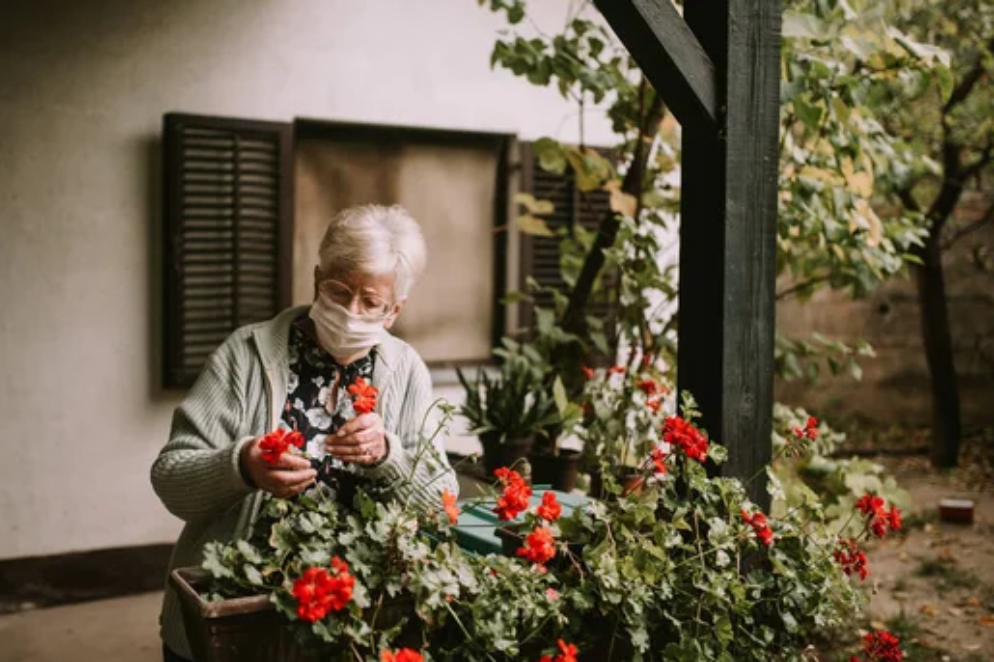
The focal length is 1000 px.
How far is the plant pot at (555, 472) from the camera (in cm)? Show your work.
Endpoints: (530, 465), (580, 465)
True span ≈ 17.6 cm
Span in the image = 580 - 530 = 50 px
Distance from the camera = focal length · true span / span in the image = 1000 · 17.6 / 50 = 352.0 cm
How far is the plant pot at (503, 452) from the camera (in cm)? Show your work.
Endpoints: (480, 441), (533, 441)
True span ≈ 19.5 cm
Span in the image = 533 - 480 = 53 px
Distance from the camera = focal length · true span / span in the image = 1000 · 19.5 / 53 = 367.9 cm
